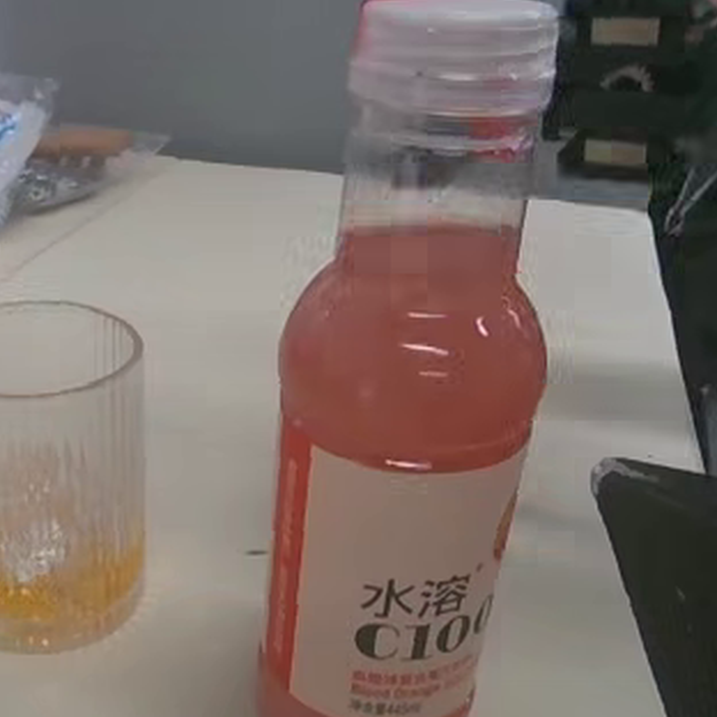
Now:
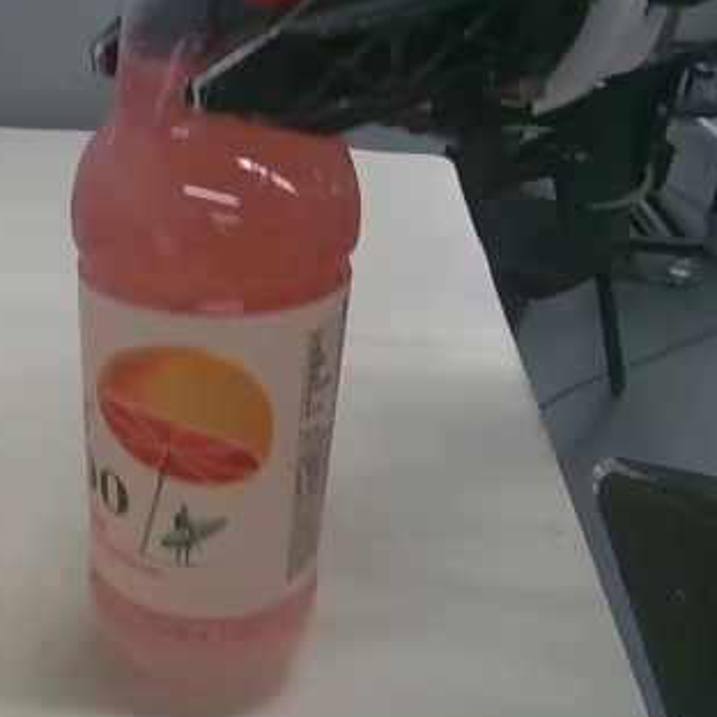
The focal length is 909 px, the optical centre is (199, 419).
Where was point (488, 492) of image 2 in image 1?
hidden
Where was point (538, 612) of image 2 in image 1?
hidden
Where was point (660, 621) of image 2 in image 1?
on the gripper
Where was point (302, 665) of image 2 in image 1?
hidden
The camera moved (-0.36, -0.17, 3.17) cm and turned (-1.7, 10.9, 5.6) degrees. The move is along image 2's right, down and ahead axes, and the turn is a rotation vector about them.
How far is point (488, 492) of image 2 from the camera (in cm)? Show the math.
In image 1: hidden, so can't triangulate
Estimated depth ≈ 32.9 cm
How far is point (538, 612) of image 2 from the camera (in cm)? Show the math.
In image 1: hidden, so can't triangulate
Estimated depth ≈ 27.6 cm
